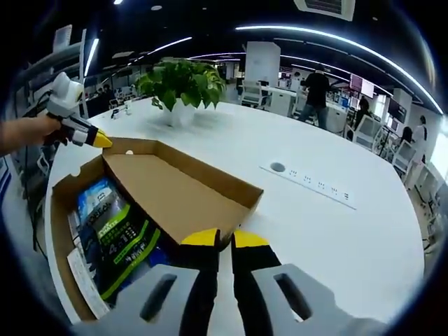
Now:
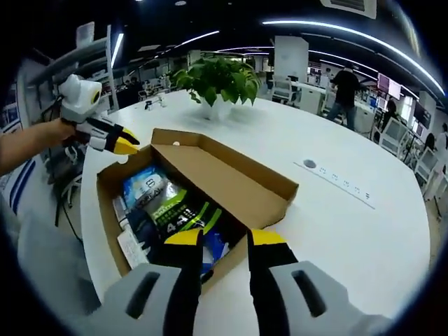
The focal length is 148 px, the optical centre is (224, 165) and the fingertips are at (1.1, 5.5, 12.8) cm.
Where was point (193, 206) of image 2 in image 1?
[135, 225]
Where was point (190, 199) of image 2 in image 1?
[133, 217]
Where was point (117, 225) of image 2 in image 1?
[70, 243]
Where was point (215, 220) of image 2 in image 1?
[155, 241]
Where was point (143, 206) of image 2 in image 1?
[93, 222]
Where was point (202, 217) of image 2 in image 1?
[143, 237]
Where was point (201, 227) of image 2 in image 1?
[141, 250]
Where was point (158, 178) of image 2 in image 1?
[109, 191]
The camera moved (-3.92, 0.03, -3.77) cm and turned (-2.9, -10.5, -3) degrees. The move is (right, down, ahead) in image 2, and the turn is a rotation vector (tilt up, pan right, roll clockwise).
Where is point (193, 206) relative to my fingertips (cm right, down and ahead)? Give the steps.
In image 1: (135, 225)
Lens distortion: too large to triangulate
Depth by eye ≈ 20.7 cm
Right of the camera ≈ -4.5 cm
Down from the camera ≈ 6.0 cm
Offset = (right, down, depth) - fingertips = (-4.5, 6.0, 20.7) - (1.1, 5.5, 12.8) = (-5.6, 0.5, 7.9) cm
Between the fingers? no
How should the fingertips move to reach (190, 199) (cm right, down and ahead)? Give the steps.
In image 1: (133, 217)
Lens distortion: too large to triangulate
Depth by eye ≈ 21.9 cm
Right of the camera ≈ -5.2 cm
Down from the camera ≈ 5.3 cm
Offset = (right, down, depth) - fingertips = (-5.2, 5.3, 21.9) - (1.1, 5.5, 12.8) = (-6.3, -0.2, 9.1) cm
Between the fingers? no
